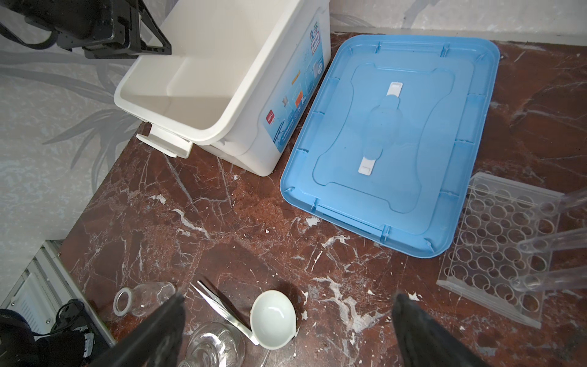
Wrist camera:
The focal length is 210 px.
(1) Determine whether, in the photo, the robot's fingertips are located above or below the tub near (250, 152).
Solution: The robot's fingertips appear below the tub near (250, 152) in the photo.
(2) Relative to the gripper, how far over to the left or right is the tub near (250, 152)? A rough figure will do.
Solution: Should be 2 inches to the left.
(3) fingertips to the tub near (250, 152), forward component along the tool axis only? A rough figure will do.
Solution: That'd be 9 inches.
